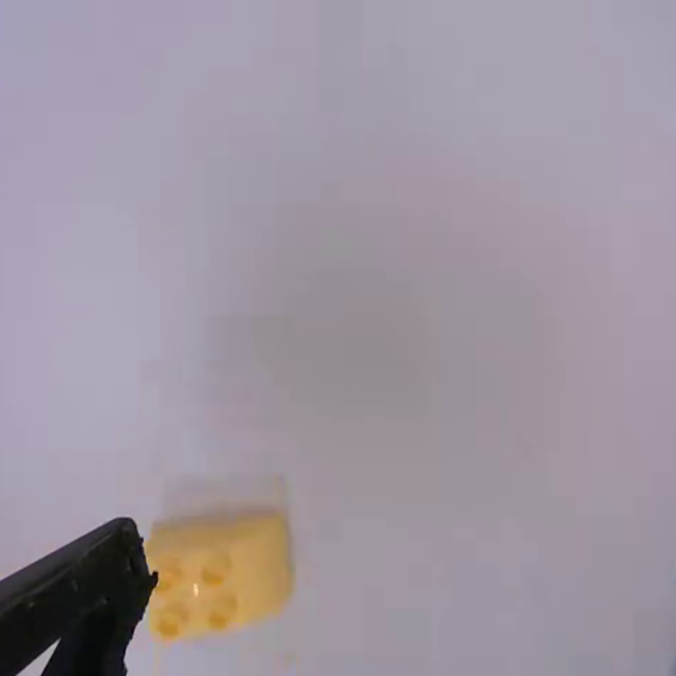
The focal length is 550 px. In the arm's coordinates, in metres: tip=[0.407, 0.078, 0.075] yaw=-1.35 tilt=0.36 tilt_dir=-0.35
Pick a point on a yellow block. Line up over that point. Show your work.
Yellow block: at (226, 571)
Where the gripper would land: (353, 394)
Error right in the image ≈ -0.046 m
Error up in the image ≈ -0.054 m
Image right, in the arm's axes = (cos(yaw), sin(yaw)) = (cos(-1.35), sin(-1.35)) = (0.219, -0.976)
Image up, in the arm's axes = (-sin(yaw), cos(yaw)) = (0.976, 0.219)
Move = error right × image right + error up × image up = -0.046 × (0.219, -0.976) + (-0.054) × (0.976, 0.219) = (-0.063, 0.033) m
Goal = tip + move = (0.407, 0.078) + (-0.063, 0.033) = (0.344, 0.111) m
Length of the move = √((-0.063)² + 0.033²) = 0.071 m
Lined up already (within 0.02 m)? 0.071 ≥ 0.02, so no
